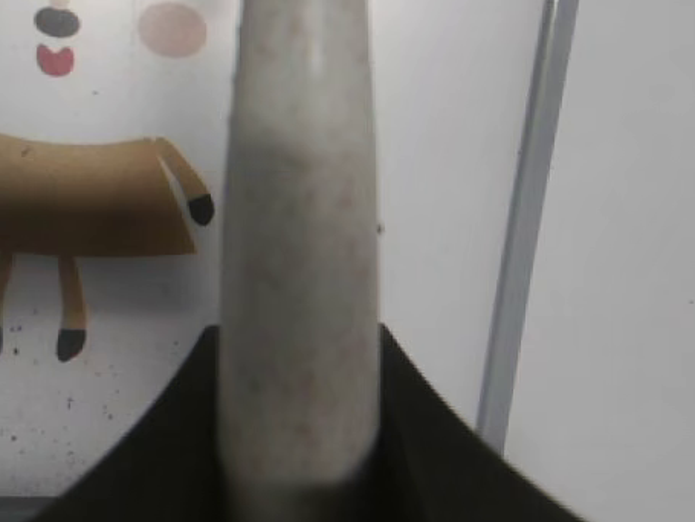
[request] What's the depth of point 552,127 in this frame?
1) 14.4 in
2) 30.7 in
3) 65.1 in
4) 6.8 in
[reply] 4
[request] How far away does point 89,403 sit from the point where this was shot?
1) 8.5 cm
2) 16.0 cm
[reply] 2
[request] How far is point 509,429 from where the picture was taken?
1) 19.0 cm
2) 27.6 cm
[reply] 1
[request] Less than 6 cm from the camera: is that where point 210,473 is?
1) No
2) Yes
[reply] 1
